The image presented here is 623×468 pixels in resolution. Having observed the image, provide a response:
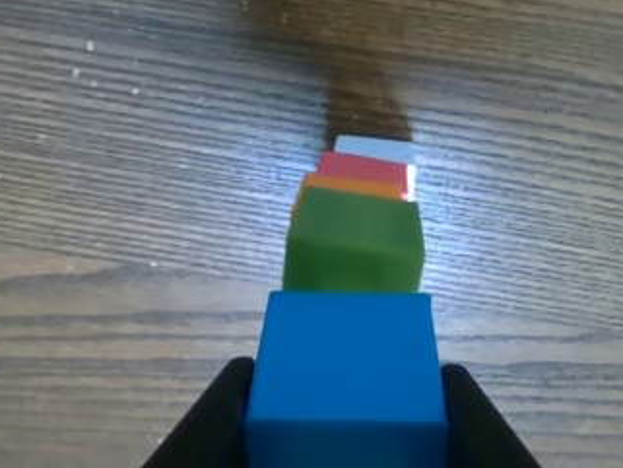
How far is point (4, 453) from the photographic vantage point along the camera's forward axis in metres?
0.29

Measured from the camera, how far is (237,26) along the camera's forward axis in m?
0.20

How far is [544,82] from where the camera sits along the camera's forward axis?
0.20m

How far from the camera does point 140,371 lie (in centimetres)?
26.3

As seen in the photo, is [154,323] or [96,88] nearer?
[96,88]

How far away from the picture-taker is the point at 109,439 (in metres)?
0.28

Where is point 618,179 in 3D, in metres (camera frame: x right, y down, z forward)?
(0.105, -0.019, 0.210)

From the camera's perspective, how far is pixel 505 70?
0.20 metres

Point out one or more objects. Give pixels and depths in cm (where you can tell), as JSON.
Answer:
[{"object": "blue cube", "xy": [350, 410], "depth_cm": 8.3}, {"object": "green cube", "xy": [356, 245]}]

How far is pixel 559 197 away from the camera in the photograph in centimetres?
21.5

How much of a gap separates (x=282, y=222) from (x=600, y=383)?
0.453 ft

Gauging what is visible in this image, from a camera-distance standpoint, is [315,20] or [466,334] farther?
[466,334]

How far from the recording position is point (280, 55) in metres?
0.21

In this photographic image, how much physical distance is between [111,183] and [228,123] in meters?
0.05

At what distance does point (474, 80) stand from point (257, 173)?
3.17 inches

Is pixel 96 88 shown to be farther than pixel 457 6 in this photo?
Yes

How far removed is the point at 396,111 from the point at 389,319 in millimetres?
124

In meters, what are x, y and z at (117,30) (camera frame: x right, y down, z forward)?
(-0.064, -0.067, 0.209)
